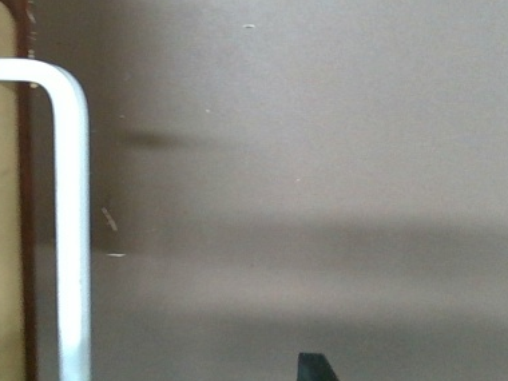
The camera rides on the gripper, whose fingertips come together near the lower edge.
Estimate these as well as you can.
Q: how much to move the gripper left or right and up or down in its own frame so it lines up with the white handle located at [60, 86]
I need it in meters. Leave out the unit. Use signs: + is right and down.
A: -0.028, -0.088
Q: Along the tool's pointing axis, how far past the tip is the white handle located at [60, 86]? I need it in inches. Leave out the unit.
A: 0.5
